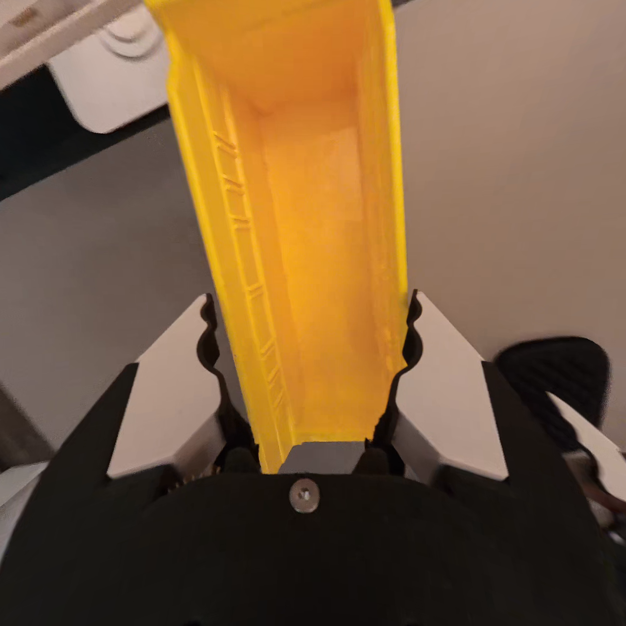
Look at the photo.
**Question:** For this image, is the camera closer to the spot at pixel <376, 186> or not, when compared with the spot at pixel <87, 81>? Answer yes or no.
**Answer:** Yes.

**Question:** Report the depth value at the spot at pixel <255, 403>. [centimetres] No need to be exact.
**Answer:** 18 centimetres.

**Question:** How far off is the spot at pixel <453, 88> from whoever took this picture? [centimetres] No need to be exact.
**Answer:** 25 centimetres.

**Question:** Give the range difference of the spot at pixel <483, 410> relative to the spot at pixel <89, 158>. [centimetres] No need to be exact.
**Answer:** -26 centimetres.

